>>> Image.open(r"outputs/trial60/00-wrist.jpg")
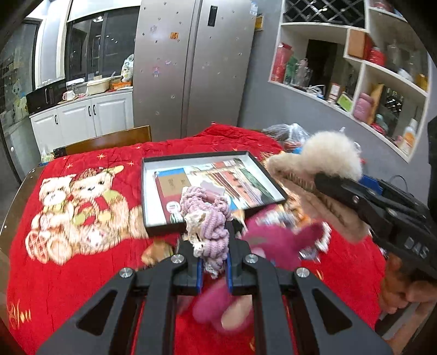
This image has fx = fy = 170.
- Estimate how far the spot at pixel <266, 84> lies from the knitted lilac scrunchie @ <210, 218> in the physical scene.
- roughly 1299 mm
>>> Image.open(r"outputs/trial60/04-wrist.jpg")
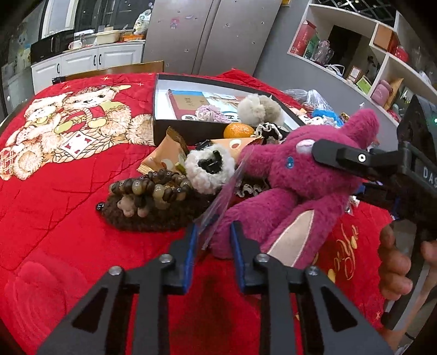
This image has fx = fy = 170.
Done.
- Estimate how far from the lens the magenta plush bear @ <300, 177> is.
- roughly 117 mm
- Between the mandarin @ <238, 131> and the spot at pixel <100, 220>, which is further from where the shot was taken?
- the mandarin @ <238, 131>
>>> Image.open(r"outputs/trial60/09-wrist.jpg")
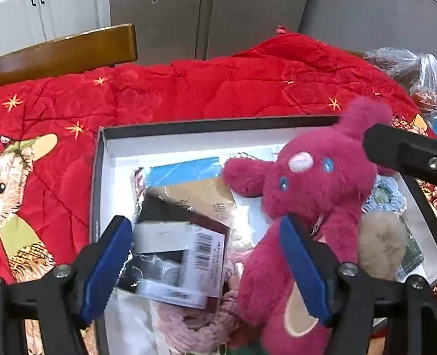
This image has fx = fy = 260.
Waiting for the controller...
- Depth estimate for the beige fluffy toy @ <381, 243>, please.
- roughly 145 mm
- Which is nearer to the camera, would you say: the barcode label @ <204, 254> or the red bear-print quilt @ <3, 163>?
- the barcode label
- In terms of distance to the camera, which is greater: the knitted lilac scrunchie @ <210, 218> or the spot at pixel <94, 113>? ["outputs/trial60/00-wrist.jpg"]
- the spot at pixel <94, 113>
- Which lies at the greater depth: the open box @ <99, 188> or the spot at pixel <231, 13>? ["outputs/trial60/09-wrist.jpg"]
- the spot at pixel <231, 13>
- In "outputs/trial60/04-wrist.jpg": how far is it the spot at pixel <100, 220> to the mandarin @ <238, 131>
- roughly 175 mm
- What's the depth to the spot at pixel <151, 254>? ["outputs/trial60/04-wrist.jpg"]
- roughly 121 mm
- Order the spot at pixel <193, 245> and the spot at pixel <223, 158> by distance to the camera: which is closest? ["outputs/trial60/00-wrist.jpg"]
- the spot at pixel <193, 245>
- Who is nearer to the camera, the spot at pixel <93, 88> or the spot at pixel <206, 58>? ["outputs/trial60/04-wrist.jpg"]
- the spot at pixel <93, 88>
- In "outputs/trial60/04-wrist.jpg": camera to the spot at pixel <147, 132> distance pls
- roughly 216 mm
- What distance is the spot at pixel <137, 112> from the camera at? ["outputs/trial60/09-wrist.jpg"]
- roughly 273 mm
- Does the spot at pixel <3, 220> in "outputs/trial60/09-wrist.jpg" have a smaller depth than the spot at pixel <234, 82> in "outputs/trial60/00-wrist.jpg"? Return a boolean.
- true
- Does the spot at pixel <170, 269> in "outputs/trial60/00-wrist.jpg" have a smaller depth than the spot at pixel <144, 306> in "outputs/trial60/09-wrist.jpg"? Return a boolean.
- true
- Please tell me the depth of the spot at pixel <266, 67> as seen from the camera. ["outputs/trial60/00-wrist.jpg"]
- roughly 1018 mm
